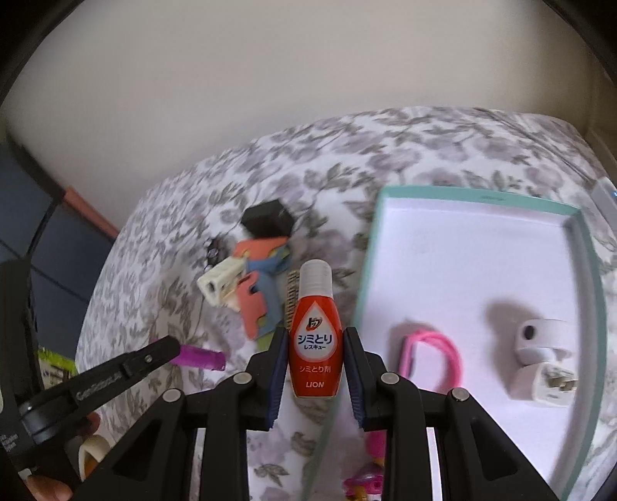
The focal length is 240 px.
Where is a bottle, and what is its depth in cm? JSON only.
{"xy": [316, 347], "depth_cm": 10.8}
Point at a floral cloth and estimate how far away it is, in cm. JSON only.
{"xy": [326, 169], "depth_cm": 30.7}
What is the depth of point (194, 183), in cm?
48.6
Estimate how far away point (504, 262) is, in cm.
16.2
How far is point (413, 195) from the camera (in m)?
0.211
